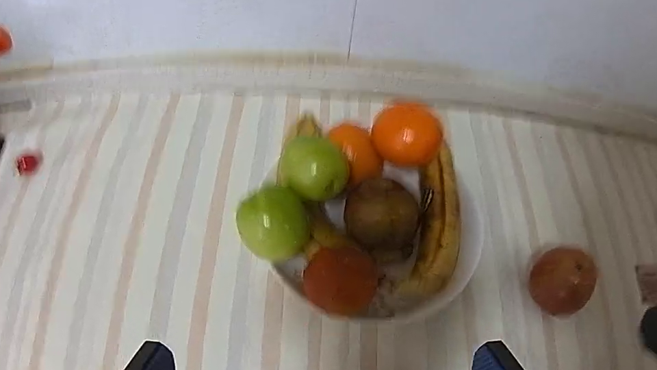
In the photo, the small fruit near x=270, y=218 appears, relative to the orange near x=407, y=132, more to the left.
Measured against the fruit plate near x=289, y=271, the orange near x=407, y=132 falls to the right in the image.
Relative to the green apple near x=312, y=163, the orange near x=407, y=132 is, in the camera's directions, 3 inches right, 1 inch up and 1 inch forward.
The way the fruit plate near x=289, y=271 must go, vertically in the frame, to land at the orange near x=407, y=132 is up.
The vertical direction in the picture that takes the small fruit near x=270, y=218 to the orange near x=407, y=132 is up.
